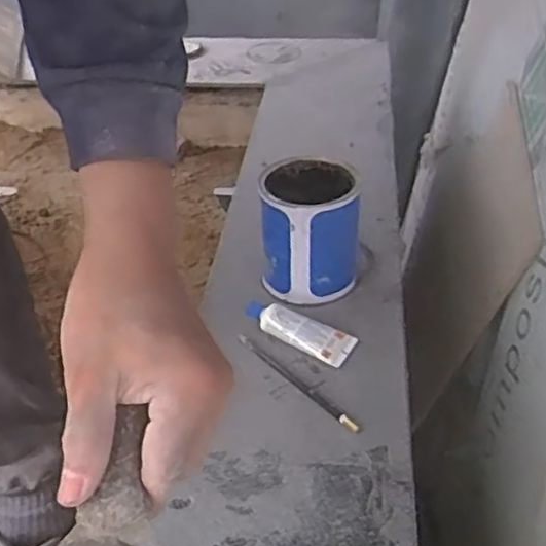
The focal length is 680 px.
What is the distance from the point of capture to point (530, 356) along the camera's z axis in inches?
32.68

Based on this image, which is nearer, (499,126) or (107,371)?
(107,371)

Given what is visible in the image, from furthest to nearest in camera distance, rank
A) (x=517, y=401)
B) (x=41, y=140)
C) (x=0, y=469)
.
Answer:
(x=41, y=140) > (x=517, y=401) > (x=0, y=469)

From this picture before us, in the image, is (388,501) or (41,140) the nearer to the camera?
(388,501)

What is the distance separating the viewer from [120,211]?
0.315m

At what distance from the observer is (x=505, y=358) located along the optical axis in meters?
0.900

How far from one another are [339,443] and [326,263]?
0.648ft

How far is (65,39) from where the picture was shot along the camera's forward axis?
1.074 feet

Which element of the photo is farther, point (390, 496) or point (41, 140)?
point (41, 140)

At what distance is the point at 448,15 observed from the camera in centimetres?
153.8

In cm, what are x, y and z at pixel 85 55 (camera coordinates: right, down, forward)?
(-8.9, -10.3, 32.3)

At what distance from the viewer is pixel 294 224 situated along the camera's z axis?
0.662 metres

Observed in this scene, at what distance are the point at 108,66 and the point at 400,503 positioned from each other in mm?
389

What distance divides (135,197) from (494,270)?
0.785 metres

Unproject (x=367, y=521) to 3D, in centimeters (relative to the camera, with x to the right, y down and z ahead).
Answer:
(7.2, 18.9, 50.9)

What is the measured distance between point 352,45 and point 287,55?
12.9cm

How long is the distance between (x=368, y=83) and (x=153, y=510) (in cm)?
99.6

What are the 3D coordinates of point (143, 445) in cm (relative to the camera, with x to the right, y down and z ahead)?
(-6.0, 8.0, 30.6)

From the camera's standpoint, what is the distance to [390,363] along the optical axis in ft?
2.122

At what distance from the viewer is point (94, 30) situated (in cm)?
31.9

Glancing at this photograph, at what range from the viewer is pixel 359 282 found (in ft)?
2.493

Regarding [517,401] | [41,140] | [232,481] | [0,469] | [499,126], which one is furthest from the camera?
[41,140]

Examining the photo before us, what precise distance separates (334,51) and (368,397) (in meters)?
0.906
